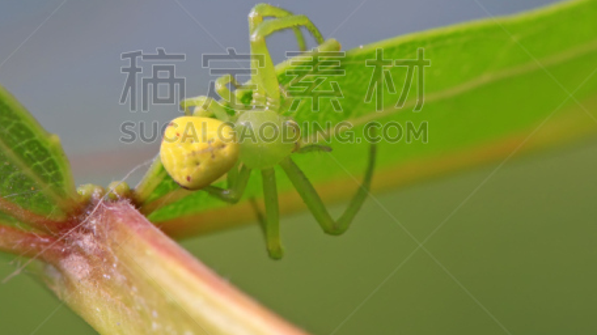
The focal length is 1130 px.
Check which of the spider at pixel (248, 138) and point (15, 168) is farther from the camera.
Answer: the spider at pixel (248, 138)
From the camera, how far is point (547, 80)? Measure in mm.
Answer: 44mm
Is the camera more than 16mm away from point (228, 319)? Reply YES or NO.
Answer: YES
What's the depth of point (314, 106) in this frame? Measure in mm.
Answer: 45mm
